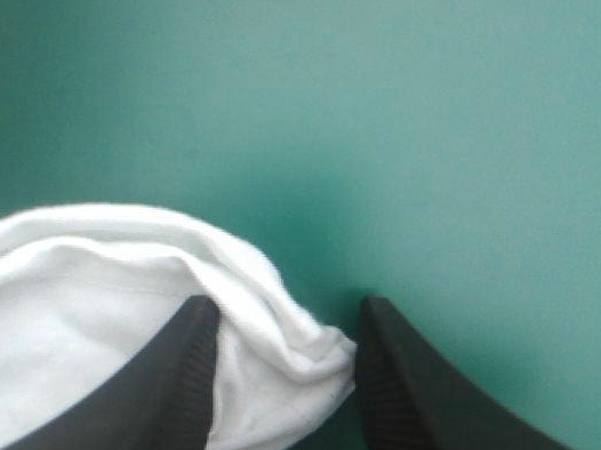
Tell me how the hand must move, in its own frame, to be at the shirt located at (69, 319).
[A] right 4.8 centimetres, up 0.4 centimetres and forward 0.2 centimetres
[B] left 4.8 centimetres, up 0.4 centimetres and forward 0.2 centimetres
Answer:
B
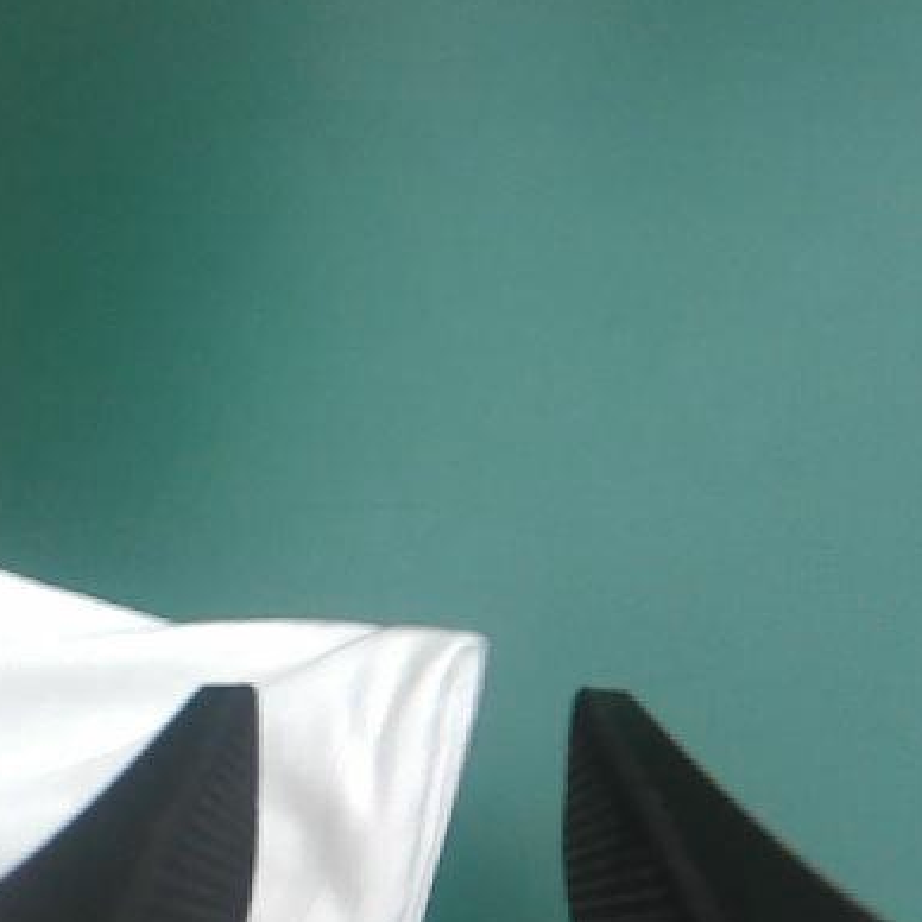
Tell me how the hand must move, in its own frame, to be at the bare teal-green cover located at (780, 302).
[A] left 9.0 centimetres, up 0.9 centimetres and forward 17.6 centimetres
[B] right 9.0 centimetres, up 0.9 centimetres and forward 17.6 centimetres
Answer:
B
